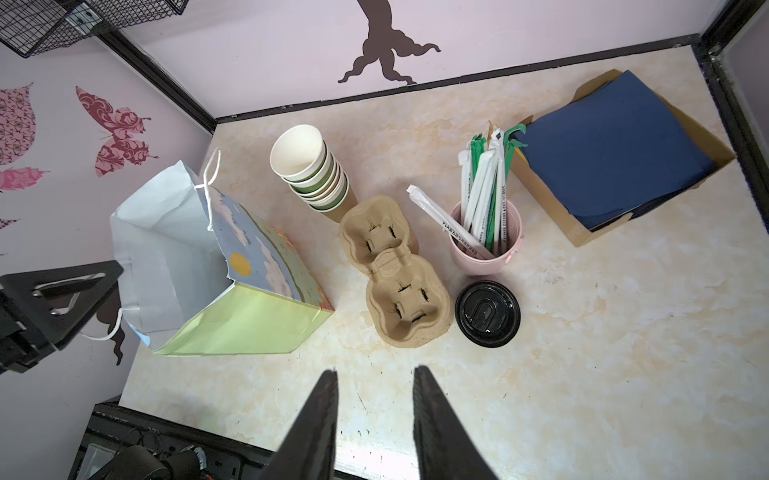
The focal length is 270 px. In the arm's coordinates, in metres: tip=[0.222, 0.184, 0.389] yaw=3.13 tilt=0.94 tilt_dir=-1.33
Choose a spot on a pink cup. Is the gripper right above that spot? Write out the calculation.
Pink cup: pixel (474, 267)
Spot straight below the gripper: (448, 364)
Error right in the picture ≈ 0.056 m
Error up in the picture ≈ 0.120 m
Picture right, in the arm's axes = (cos(yaw), sin(yaw)) = (cos(3.13), sin(3.13)) = (-1.000, 0.012)
Picture up, in the arm's axes = (-sin(yaw), cos(yaw)) = (-0.012, -1.000)
Move = error right · picture right + error up · picture up = 0.056 · (-1.000, 0.012) + 0.120 · (-0.012, -1.000) = (-0.057, -0.119) m
Target = tip + move = (0.222, 0.184) + (-0.057, -0.119) = (0.165, 0.065) m
Length of the move = √((-0.057)² + (-0.119)²) = 0.132 m
Lined up (within 0.02 m)? 0.132 ≥ 0.02, so no
